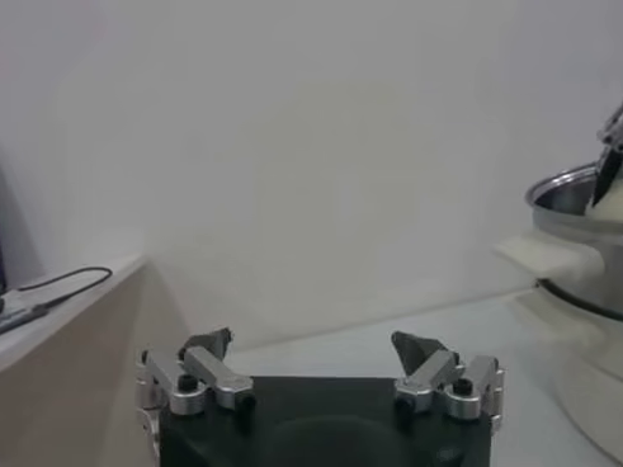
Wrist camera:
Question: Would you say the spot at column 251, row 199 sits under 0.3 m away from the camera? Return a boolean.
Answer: false

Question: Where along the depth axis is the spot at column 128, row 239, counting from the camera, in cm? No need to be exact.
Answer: approximately 68 cm

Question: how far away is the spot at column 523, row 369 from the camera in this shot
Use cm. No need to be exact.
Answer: approximately 48 cm

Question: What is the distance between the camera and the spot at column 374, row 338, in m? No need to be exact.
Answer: approximately 0.63 m

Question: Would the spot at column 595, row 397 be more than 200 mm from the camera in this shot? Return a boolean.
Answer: true

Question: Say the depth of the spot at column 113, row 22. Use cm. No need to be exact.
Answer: approximately 62 cm

